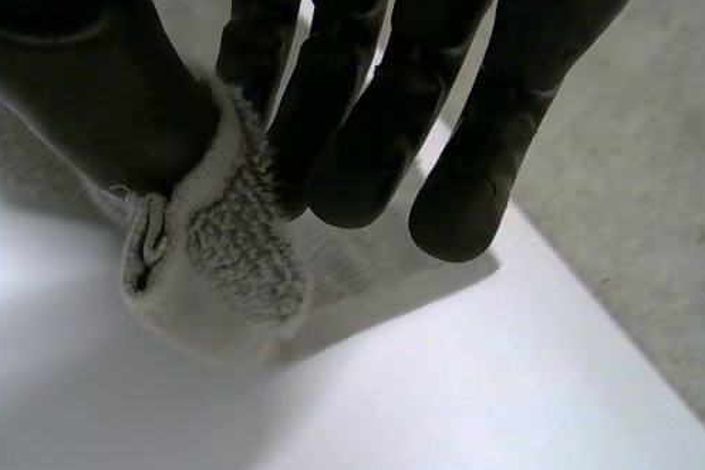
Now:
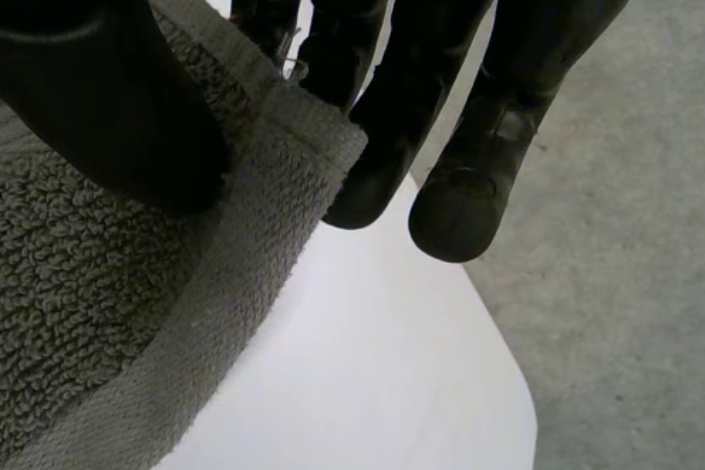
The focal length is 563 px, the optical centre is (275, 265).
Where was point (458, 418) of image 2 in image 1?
out of view
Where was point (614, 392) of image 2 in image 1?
out of view
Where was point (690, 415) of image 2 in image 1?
out of view
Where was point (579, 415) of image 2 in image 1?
out of view
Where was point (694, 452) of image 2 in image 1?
out of view
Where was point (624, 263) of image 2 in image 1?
out of view
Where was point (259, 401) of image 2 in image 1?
out of view
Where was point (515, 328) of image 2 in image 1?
out of view
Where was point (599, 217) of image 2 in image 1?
out of view
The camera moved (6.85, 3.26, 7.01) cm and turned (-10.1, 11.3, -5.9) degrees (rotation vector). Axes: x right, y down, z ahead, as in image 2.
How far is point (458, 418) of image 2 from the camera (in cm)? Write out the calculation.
In image 1: out of view, so can't triangulate
Estimated depth ≈ 37.9 cm
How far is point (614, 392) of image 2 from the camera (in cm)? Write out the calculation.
In image 1: out of view, so can't triangulate
Estimated depth ≈ 50.8 cm
